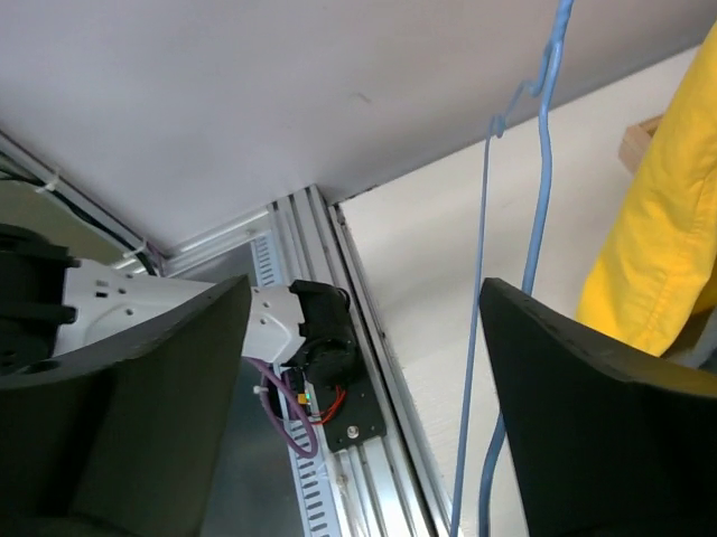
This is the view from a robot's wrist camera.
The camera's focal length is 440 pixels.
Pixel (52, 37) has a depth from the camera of 44.1 centimetres.
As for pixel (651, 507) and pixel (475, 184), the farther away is pixel (475, 184).
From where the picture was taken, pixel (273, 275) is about 68.2 centimetres away.
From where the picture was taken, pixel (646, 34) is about 64.7 centimetres away.
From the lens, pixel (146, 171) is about 56.8 centimetres away.
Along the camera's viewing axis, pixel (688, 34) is 67.1 centimetres out.
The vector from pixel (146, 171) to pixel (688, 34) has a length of 84.9 centimetres.
